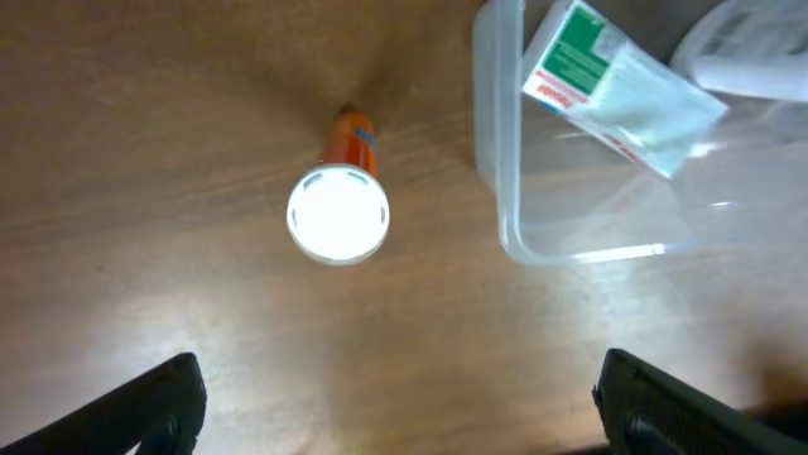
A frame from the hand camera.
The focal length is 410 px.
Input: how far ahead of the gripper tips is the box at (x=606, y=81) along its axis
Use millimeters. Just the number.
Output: 168
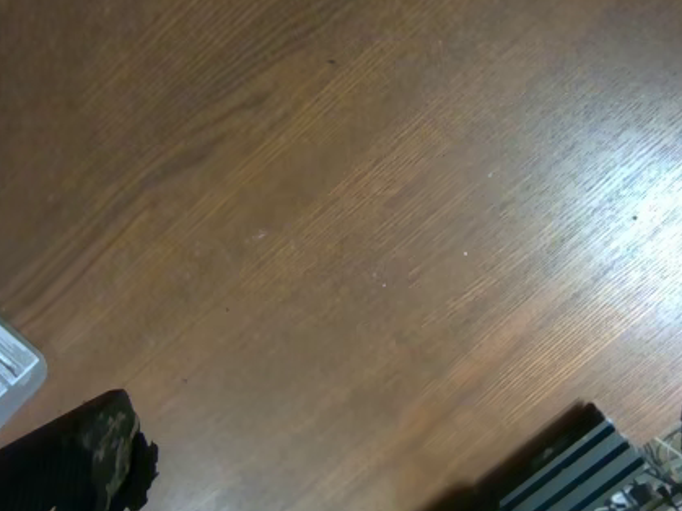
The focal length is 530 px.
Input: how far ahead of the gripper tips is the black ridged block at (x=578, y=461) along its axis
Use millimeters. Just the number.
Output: 214
